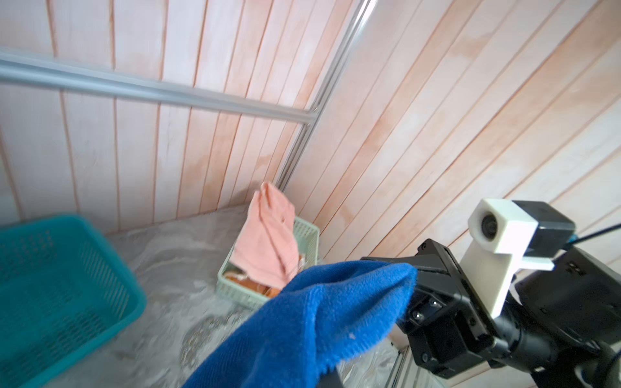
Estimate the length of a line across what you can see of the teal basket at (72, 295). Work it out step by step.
Real span ≈ 26.7 cm
Edges: (73, 216), (73, 364)
Span in pixels = 364 - 216 = 148 px
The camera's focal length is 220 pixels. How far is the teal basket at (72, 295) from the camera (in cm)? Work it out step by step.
Distance from the camera = focal length × real span / span in pixels = 220 × 26.7 / 148 = 39.7 cm
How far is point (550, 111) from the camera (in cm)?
47.8
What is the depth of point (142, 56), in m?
0.399
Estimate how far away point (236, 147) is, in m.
0.683
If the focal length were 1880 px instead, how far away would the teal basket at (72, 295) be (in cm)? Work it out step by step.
Distance from the camera = focal length × real span / span in pixels = 1880 × 26.7 / 148 = 339.2 cm
